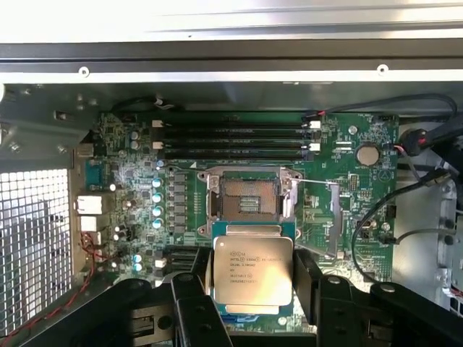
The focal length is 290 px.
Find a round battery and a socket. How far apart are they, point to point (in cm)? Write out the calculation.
Round battery: pixel (368, 154), depth ~ 27.5 cm
Socket: pixel (251, 195), depth ~ 28.3 cm
Difference across the image ~ 12.0 cm
Depth difference = 28.3 - 27.5 = 0.8 cm
Total distance = sqrt(difference across the image**2 + depth difference**2) = sqrt(12.0**2 + 0.8**2) = 12.0 cm
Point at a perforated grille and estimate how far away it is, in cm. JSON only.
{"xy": [35, 232], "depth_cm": 21.6}
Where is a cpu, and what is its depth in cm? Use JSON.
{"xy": [252, 271], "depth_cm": 14.0}
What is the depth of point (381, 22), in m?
0.125
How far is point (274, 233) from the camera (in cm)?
14.4
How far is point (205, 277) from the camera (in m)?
0.113
